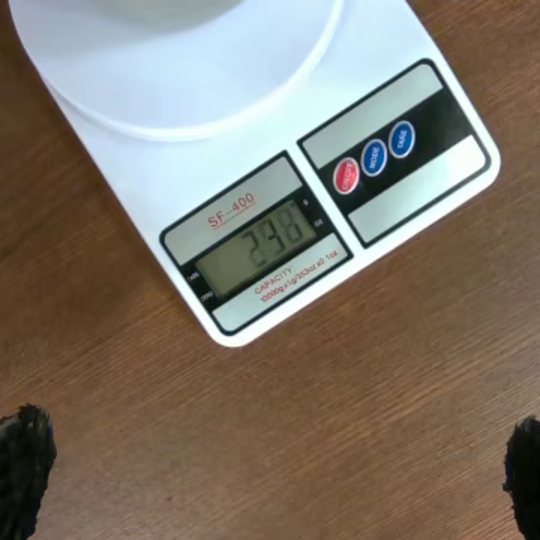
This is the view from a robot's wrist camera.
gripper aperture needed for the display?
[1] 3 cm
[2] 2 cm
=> 2
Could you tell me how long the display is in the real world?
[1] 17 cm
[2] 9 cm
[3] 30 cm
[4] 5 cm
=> 4
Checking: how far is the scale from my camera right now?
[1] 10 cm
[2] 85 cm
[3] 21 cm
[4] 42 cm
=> 3
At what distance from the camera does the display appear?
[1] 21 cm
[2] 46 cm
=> 1
